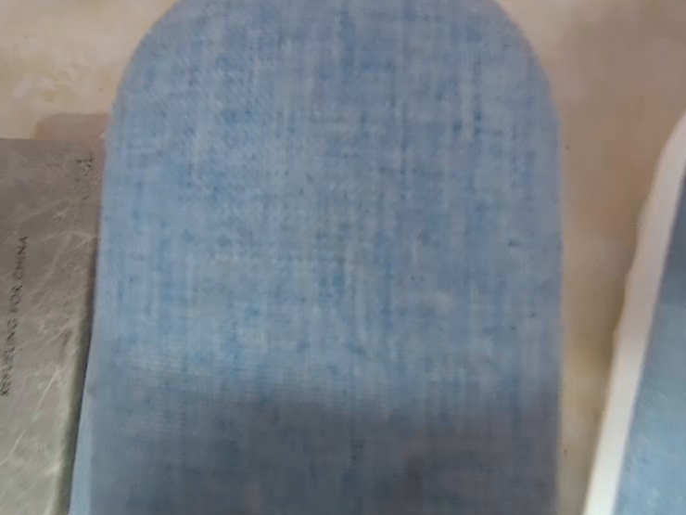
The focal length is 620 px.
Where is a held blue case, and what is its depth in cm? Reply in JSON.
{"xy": [328, 272], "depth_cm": 7.9}
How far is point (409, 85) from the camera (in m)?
0.081
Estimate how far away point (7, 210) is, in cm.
29.7
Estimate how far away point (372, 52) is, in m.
0.082
